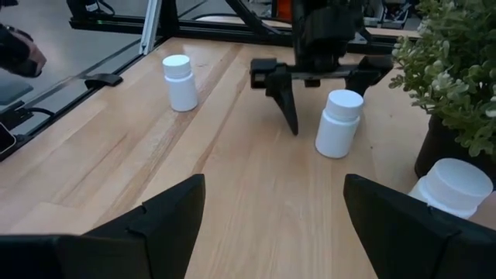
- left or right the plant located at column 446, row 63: Right.
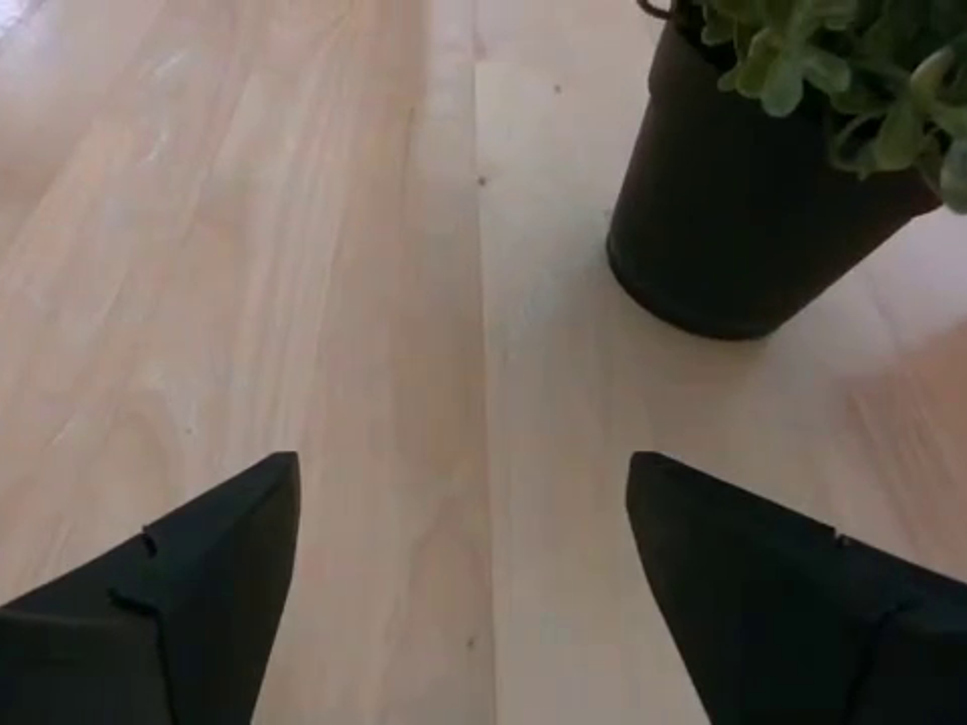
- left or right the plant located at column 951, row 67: Right.
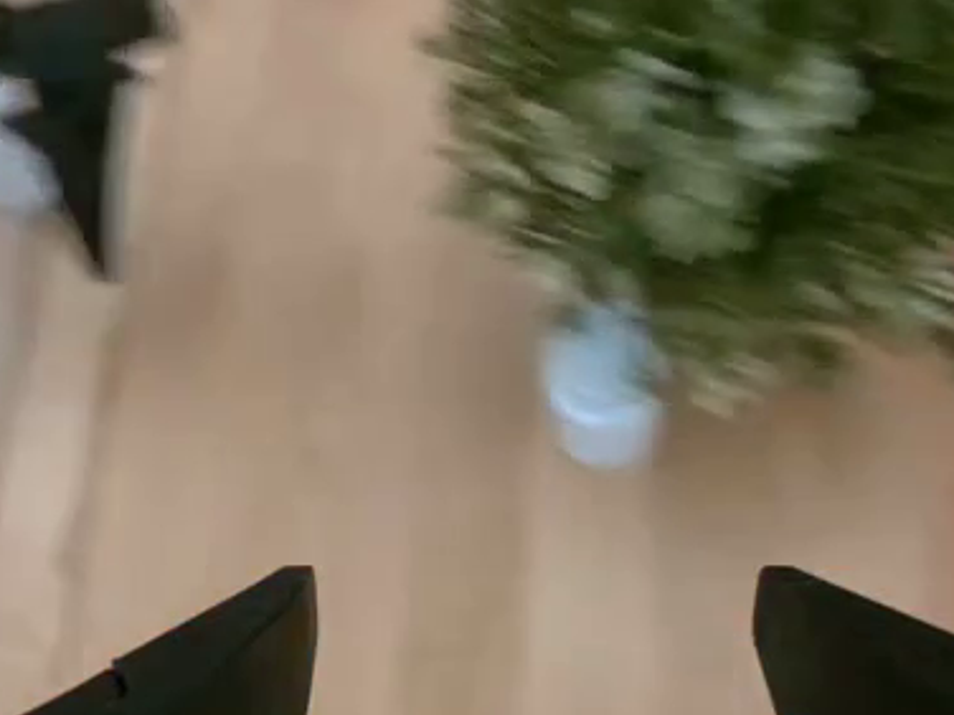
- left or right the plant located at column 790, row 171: Right.
